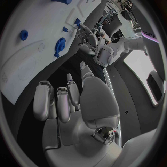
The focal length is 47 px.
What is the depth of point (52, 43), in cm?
12.9
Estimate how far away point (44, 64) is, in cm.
15.9
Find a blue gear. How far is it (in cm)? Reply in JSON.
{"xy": [61, 45], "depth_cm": 16.5}
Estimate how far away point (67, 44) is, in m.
0.241
